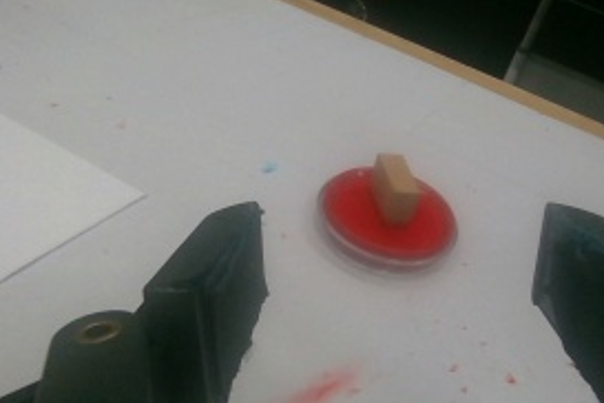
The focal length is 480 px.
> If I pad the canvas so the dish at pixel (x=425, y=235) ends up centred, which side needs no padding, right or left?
left
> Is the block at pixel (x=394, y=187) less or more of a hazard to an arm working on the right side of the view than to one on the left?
more
